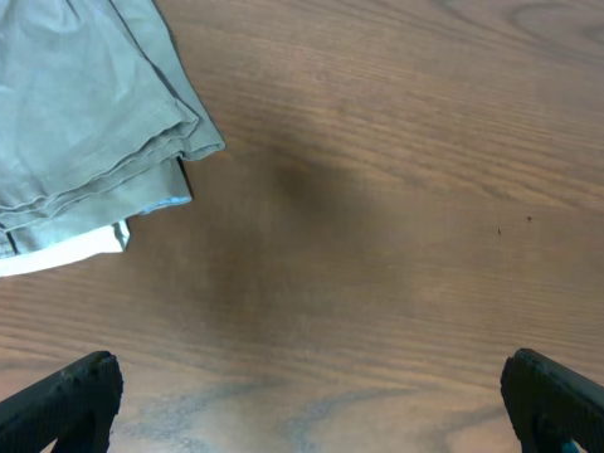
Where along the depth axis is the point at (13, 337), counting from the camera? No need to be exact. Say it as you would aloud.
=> twelve inches
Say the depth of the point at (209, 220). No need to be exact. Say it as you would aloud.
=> fourteen inches
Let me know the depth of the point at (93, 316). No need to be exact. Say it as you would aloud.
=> twelve inches
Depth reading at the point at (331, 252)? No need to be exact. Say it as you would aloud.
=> fourteen inches
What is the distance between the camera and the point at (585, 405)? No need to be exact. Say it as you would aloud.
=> three inches
